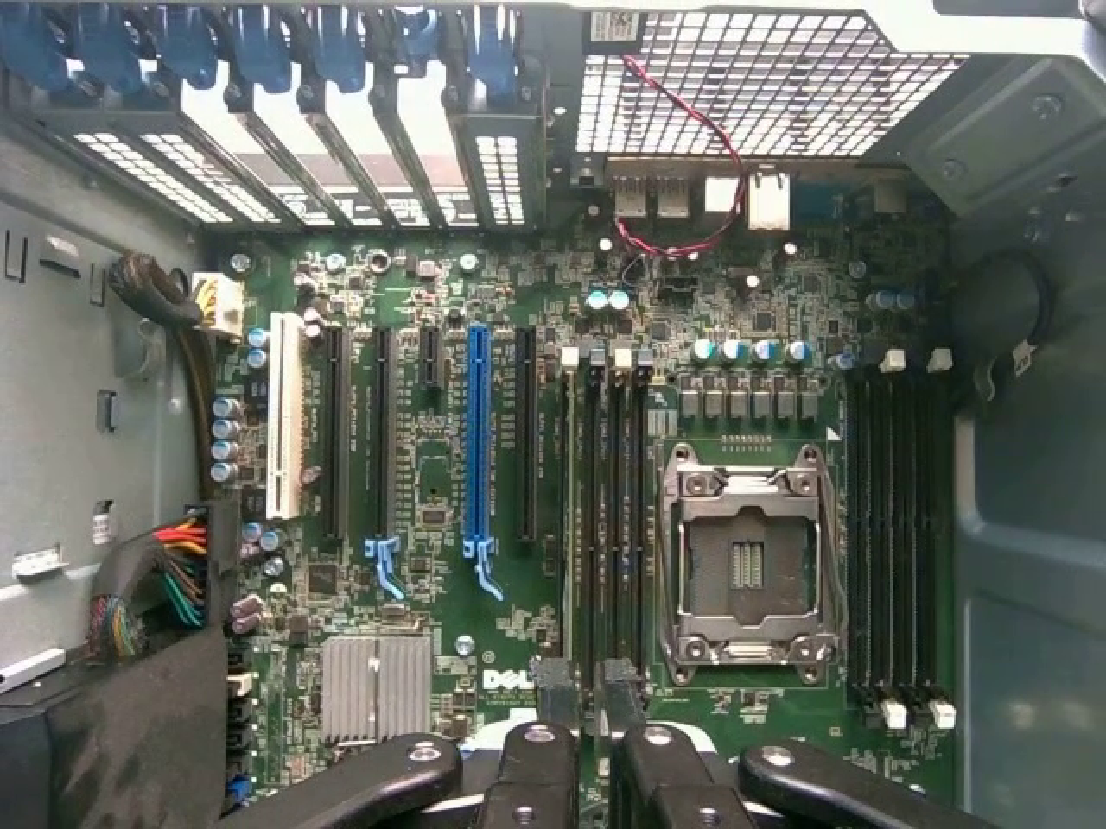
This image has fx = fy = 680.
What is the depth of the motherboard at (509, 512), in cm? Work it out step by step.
Actual size: about 30.1 cm
Opposite edges: (244, 518), (941, 504)
Size in pixels = sqrt((941 - 244)^2 + (518 - 504)^2) = 697 px
Depth = focal length * actual size / size in pixels = 680 * 30.1 / 697 = 29.4 cm
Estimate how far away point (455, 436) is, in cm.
29.6
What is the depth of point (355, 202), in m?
0.267
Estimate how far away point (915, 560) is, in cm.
29.3
